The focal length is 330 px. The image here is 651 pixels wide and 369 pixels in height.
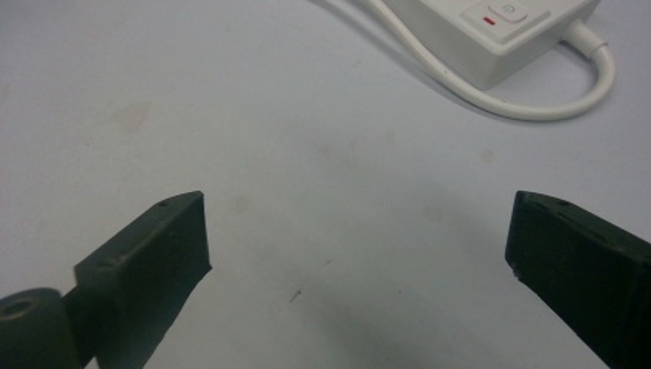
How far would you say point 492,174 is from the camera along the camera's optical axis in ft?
0.52

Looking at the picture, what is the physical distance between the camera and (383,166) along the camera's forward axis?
0.532 ft

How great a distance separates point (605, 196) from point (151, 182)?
213mm

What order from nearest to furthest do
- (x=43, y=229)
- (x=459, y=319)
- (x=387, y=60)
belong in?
1. (x=459, y=319)
2. (x=43, y=229)
3. (x=387, y=60)

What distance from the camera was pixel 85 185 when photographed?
6.49 inches

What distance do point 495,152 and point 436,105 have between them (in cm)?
3.9

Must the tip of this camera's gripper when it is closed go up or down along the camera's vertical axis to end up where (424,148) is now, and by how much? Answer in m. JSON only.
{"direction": "up", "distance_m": 0.024}

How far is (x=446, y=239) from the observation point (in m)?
0.14

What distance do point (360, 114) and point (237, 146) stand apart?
67mm

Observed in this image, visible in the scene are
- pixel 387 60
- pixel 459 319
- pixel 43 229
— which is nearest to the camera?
pixel 459 319

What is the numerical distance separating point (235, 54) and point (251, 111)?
0.05 metres

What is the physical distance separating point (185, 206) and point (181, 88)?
0.14 m

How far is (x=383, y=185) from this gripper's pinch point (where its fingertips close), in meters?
0.05

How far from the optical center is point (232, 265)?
0.14 metres

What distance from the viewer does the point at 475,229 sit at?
14.5 cm

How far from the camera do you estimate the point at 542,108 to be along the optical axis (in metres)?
0.17

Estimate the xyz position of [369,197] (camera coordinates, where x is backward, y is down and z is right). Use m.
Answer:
(-0.155, 0.006, 0.020)

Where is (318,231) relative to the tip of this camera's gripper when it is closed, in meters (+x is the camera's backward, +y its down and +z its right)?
(-0.036, 0.014, -0.012)

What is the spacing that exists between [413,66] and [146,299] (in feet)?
0.59

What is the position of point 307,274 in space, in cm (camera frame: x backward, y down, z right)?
(-13.9, 3.8, -0.7)

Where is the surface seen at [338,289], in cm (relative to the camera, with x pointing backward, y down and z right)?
(-13.6, 4.3, 0.6)

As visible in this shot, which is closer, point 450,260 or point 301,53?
point 450,260

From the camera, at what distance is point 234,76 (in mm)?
196

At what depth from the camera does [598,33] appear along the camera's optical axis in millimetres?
199

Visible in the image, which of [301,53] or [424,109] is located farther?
[301,53]

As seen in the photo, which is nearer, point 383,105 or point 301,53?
point 383,105

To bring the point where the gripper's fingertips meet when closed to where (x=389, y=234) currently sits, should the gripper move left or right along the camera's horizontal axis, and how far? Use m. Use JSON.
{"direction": "right", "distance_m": 0.019}
